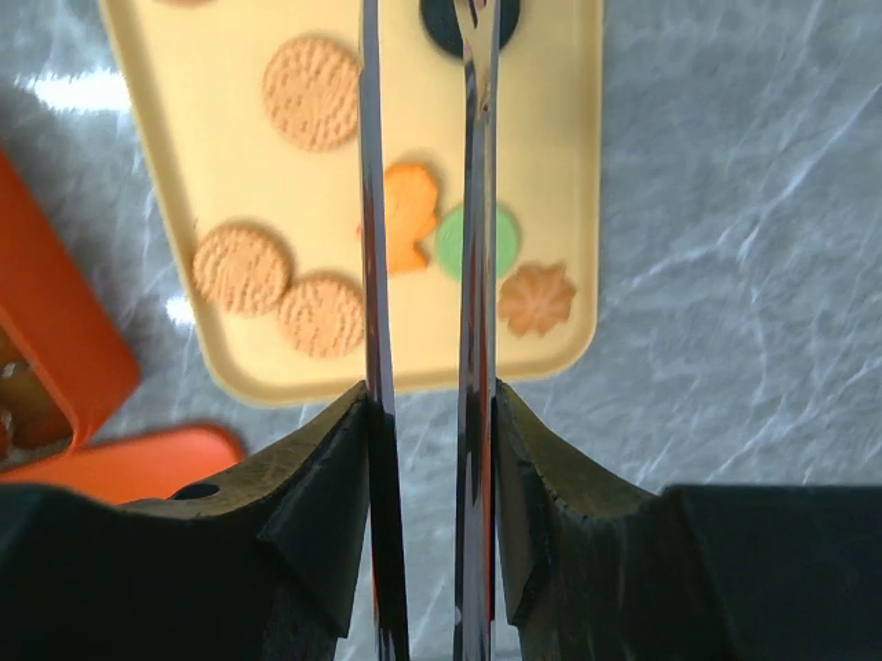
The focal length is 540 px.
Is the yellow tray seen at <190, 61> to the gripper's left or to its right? Left, judging by the image.
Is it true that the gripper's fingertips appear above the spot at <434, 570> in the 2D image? Yes.
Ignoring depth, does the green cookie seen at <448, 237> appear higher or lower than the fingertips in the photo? The green cookie seen at <448, 237> is higher in the photo.
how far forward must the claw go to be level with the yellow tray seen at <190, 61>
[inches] Still 6.9 inches.
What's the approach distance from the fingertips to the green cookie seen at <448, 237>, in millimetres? About 138 millimetres along the axis.
